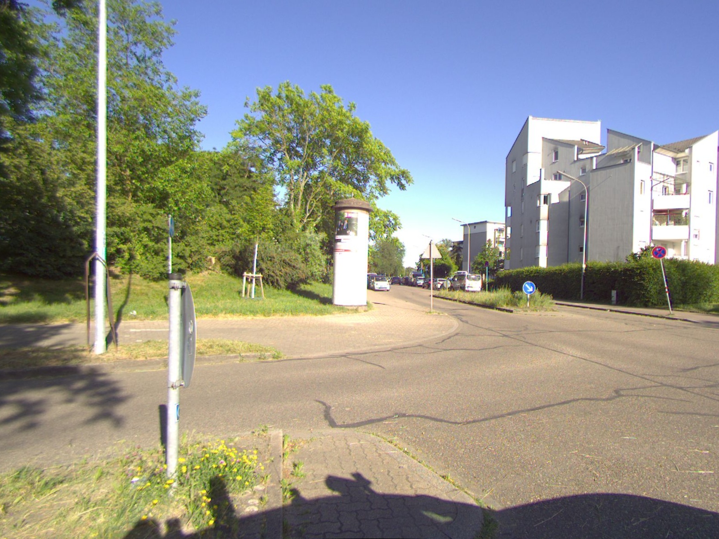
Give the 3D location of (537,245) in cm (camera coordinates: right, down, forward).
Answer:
(1969, -254, 4829)

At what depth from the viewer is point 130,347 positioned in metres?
8.09

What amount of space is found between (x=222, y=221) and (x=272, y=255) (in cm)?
465

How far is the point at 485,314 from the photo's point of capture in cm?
1754

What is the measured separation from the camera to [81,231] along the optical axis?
20889 mm

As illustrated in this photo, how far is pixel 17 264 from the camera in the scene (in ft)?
52.9

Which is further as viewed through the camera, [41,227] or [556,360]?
[41,227]

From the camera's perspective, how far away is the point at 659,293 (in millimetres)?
25096

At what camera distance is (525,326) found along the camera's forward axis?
13689mm

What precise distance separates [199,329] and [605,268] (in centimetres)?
2703

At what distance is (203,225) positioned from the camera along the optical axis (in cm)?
2209

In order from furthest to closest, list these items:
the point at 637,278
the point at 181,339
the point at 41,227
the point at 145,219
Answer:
the point at 637,278 > the point at 145,219 > the point at 41,227 > the point at 181,339

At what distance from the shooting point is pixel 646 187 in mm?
40779

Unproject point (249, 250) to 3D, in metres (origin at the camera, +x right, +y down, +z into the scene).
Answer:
(-5.76, -0.95, 23.51)

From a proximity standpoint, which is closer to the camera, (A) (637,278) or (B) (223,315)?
(B) (223,315)

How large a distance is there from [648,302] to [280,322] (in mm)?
22718

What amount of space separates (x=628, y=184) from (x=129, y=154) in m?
40.3

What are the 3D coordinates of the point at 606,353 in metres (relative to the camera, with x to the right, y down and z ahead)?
(5.07, 1.66, 8.88)

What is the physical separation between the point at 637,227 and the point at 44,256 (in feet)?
145

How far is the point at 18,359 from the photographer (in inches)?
278

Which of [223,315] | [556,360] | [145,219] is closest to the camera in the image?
[556,360]

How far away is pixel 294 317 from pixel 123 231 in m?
10.3

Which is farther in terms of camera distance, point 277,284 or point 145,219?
point 277,284
